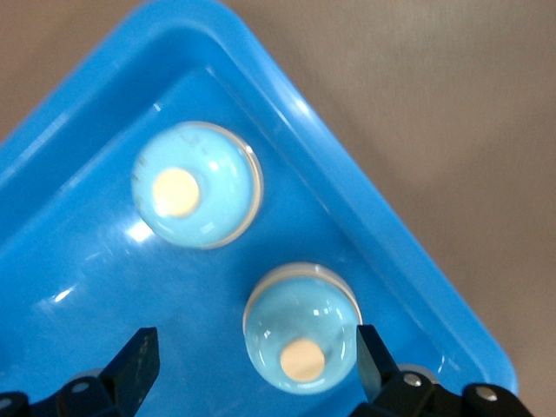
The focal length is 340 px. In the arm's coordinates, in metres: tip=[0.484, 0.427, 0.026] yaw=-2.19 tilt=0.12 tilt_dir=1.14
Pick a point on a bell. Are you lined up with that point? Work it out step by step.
Bell: at (301, 340)
Spot straight below the gripper: (257, 332)
Error right in the picture ≈ 0.022 m
Error up in the picture ≈ 0.002 m
Picture right, in the arm's axes = (cos(yaw), sin(yaw)) = (cos(-2.19), sin(-2.19)) = (-0.580, -0.814)
Picture up, in the arm's axes = (-sin(yaw), cos(yaw)) = (0.814, -0.580)
Move = error right × picture right + error up × picture up = 0.022 × (-0.580, -0.814) + 0.002 × (0.814, -0.580) = (-0.011, -0.019) m
Target = tip + move = (0.484, 0.427) + (-0.011, -0.019) = (0.473, 0.408) m
Length of the move = √((-0.011)² + (-0.019)²) = 0.022 m
Lined up (within 0.02 m)? 0.022 ≥ 0.02, so no
